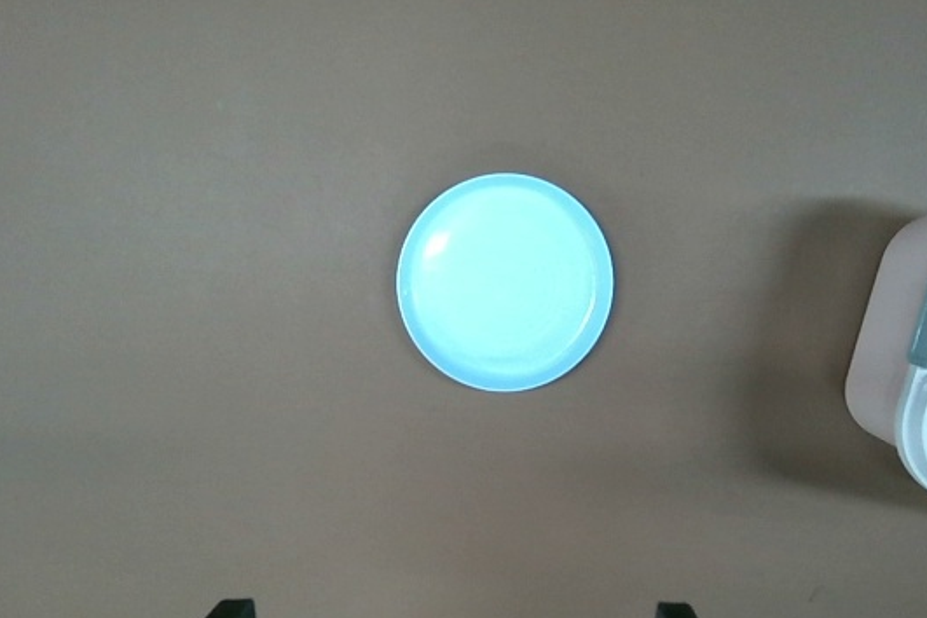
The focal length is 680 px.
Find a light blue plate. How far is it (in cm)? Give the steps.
Position in the image: (505, 262)
Edges: (504, 175), (504, 390)
Size in the image = 390 - 175 = 215 px
Actual size ≈ 18.4 cm
Depth = focal length · actual size / size in the image = 680 · 18.4 / 215 = 58.2 cm
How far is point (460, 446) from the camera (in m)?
0.624
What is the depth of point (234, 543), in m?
0.641
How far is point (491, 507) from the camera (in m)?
0.633
